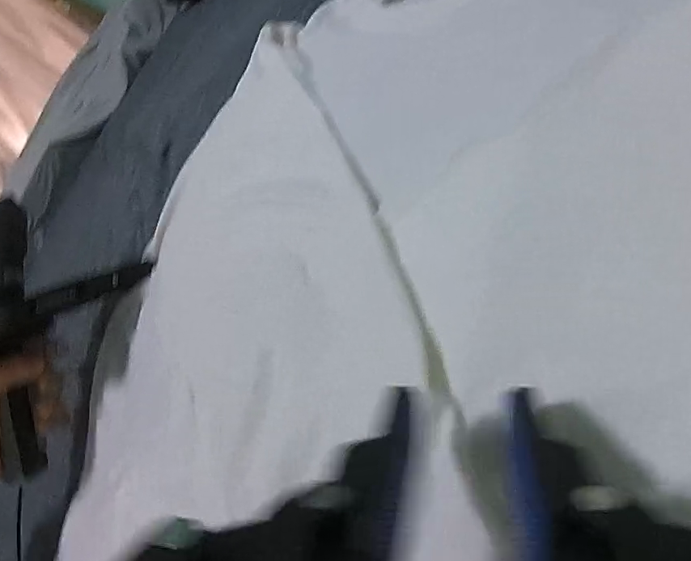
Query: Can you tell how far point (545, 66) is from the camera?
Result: 178 millimetres
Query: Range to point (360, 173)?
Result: 231 millimetres
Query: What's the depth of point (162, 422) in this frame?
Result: 270 millimetres
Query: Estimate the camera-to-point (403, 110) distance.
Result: 232 millimetres
